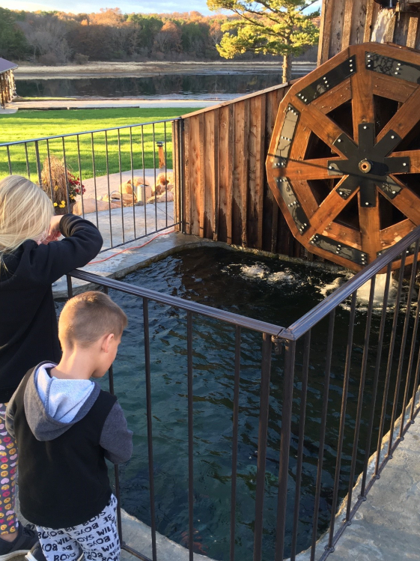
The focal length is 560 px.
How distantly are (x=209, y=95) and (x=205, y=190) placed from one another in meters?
50.8

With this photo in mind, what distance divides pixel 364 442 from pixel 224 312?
9.04 feet

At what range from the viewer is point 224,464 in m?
3.66

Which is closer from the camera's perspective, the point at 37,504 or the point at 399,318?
the point at 37,504

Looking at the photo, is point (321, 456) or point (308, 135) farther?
point (308, 135)

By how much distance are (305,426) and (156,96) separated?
5715cm

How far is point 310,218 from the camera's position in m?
6.48

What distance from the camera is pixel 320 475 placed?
1.95 meters

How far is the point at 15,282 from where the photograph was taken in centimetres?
184

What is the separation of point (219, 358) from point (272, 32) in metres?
37.8

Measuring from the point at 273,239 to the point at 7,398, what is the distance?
5732mm

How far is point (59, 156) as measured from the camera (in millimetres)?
15519

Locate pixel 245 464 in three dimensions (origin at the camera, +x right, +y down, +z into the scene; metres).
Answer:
(0.23, 1.20, 3.67)

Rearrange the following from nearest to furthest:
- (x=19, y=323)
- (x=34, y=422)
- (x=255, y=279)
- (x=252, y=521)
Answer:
1. (x=34, y=422)
2. (x=19, y=323)
3. (x=252, y=521)
4. (x=255, y=279)

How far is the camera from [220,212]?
25.5 ft

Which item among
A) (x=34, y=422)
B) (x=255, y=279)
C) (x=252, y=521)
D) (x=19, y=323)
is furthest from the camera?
(x=255, y=279)

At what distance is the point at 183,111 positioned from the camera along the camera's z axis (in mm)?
29326

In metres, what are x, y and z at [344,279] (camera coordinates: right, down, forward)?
(1.64, -0.02, 6.94)

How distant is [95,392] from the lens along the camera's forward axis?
1.60 metres

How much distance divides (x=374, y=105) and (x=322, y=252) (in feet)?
5.36

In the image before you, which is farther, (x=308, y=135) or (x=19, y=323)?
(x=308, y=135)

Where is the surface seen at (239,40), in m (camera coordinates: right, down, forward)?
(1.78, -14.69, 34.77)

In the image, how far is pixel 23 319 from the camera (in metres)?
1.95
